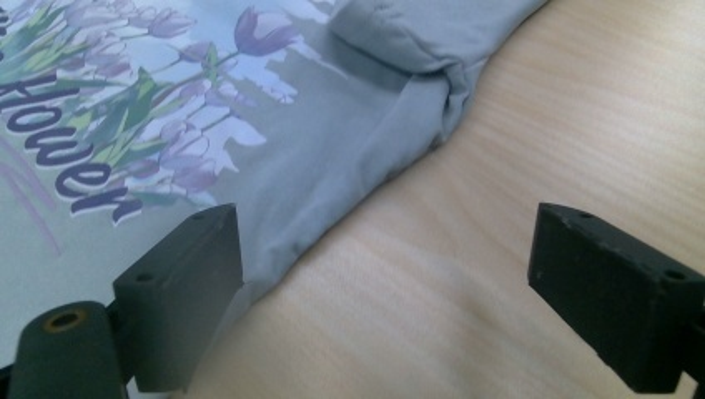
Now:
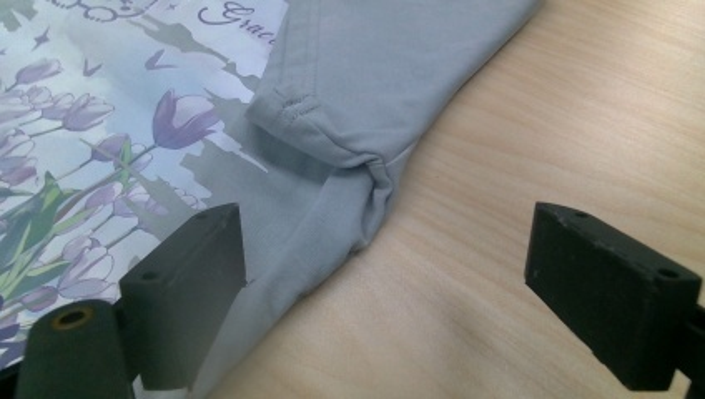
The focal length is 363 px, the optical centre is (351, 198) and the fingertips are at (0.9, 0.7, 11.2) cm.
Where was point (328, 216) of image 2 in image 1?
[411, 111]
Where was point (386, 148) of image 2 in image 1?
[465, 56]
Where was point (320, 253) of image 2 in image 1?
[408, 137]
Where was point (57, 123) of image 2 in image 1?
[144, 30]
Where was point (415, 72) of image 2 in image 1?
[480, 5]
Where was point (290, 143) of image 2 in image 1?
[371, 51]
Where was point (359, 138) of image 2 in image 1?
[442, 45]
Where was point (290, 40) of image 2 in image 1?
out of view
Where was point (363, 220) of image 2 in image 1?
[443, 117]
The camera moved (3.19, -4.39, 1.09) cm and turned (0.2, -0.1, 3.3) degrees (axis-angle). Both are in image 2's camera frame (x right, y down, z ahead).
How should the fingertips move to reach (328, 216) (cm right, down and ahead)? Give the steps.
Same point in image 1: (411, 111)
Lens distortion: small
Corrected for the turn = (411, 111) rotated by (-0.2, 0.1, -3.3) degrees = (407, 109)
Disparity in y = 109 - 216 = -107 px
Pixels from centre = 109 - 198 = -89 px
Depth = (focal length * move down - pixels from centre * move ahead) / disparity = (363 * (-4.39) - (-89) * 1.09) / (-107) = (-1593.57 - (-97.01)) / (-107) = -1496.56 / (-107) = 14.0 cm
Right of the camera = (x - centre x) * depth / focal length = (328 - 351) * 14.0 / 363 = -0.9 cm
Down from the camera = (y - centre y) * depth / focal length = (216 - 198) * 14.0 / 363 = 0.7 cm
From the fingertips = (right, down, depth) - fingertips = (-0.9, 0.7, 14.0) - (0.9, 0.7, 11.2) = (-1.8, 0.0, 2.8) cm
Is that point where the fingertips would close? no
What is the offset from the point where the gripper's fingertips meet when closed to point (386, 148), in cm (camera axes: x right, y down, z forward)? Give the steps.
Same point in image 1: (465, 56)
Lens distortion: small
Corrected for the turn = (465, 56) rotated by (-0.2, 0.1, -3.3) degrees = (457, 51)
Disparity in y = 51 - 148 = -97 px
Pixels from centre = 51 - 198 = -147 px
Depth = (focal length * move down - pixels from centre * move ahead) / disparity = (363 * (-4.39) - (-147) * 1.09) / (-97) = (-1593.57 - (-160.23)) / (-97) = -1433.34 / (-97) = 14.8 cm
Right of the camera = (x - centre x) * depth / focal length = (386 - 351) * 14.8 / 363 = 1.4 cm
Down from the camera = (y - centre y) * depth / focal length = (148 - 198) * 14.8 / 363 = -2.0 cm
From the fingertips = (right, down, depth) - fingertips = (1.4, -2.0, 14.8) - (0.9, 0.7, 11.2) = (0.5, -2.7, 3.6) cm
Is that point where the fingertips would close? no
